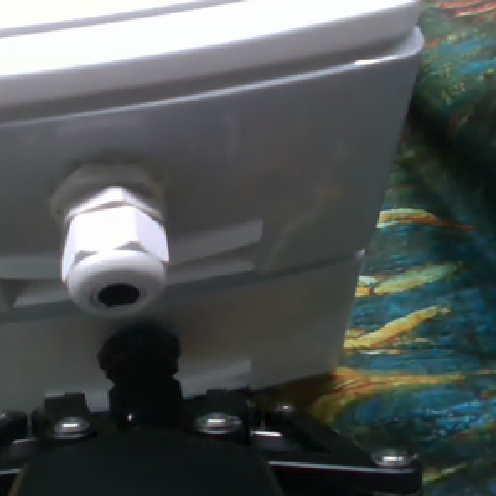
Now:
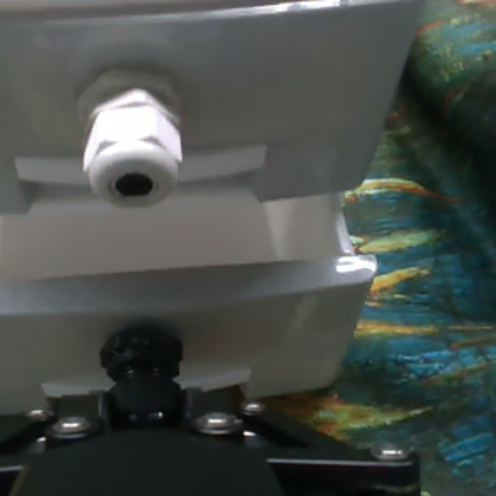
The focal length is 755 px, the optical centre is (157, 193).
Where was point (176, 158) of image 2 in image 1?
[162, 259]
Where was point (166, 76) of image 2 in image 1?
[145, 165]
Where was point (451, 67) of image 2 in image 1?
[452, 89]
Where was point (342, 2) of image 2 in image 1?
[332, 70]
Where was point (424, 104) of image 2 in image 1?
[428, 127]
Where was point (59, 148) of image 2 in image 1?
[38, 243]
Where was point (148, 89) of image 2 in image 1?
[125, 185]
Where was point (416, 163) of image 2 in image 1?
[424, 189]
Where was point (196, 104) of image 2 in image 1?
[182, 189]
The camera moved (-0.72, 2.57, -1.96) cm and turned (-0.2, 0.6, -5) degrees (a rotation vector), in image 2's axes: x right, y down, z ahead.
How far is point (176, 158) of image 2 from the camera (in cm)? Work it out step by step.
Same point in image 1: (162, 259)
Lens distortion: small
Corrected for the turn = (162, 259) rotated by (0.2, -0.6, 5) degrees = (148, 256)
Shift in y = 256 - 158 = 98 px
Pixels from centre = 256 - 193 = 63 px
Depth = (focal length · move down - pixels from centre · move ahead) / shift = (755 · 2.57 - 63 · (-1.96)) / 98 = (1940.35 - (-123.48)) / 98 = 2063.83 / 98 = 21.1 cm
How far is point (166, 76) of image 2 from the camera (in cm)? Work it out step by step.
Same point in image 1: (145, 165)
Lens distortion: small
Corrected for the turn = (145, 165) rotated by (0.2, -0.6, 5) degrees = (140, 161)
Shift in y = 161 - 76 = 85 px
Pixels from centre = 161 - 193 = -32 px
Depth = (focal length · move down - pixels from centre · move ahead) / shift = (755 · 2.57 - (-32) · (-1.96)) / 85 = (1940.35 - 62.72) / 85 = 1877.63 / 85 = 22.1 cm
